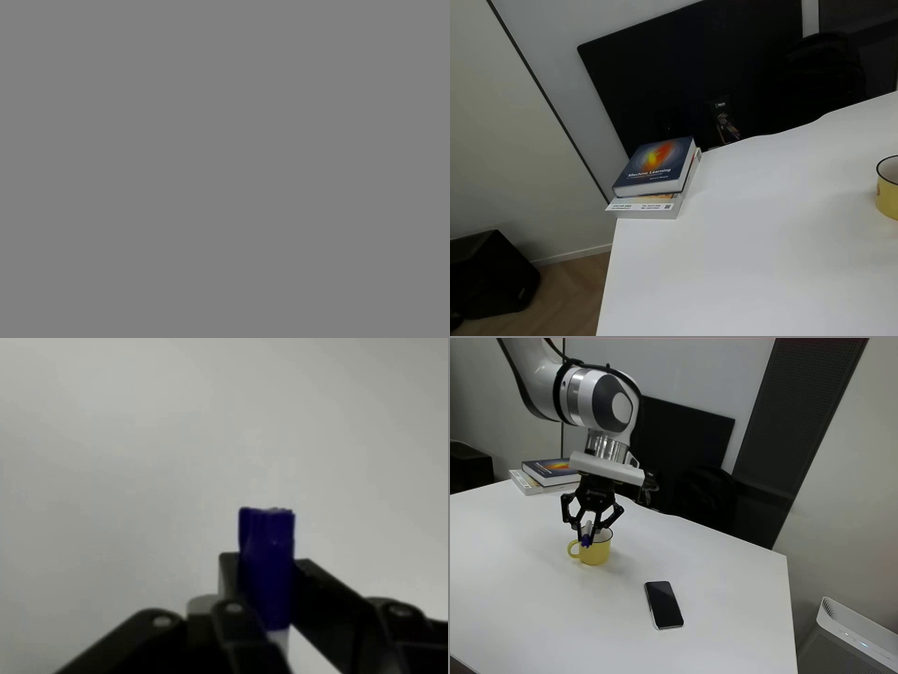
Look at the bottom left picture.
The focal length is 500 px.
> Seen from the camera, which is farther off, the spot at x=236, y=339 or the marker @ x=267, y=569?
spot at x=236, y=339
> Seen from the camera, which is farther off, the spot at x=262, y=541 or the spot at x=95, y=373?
spot at x=95, y=373
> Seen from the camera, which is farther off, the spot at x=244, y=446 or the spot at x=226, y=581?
spot at x=244, y=446
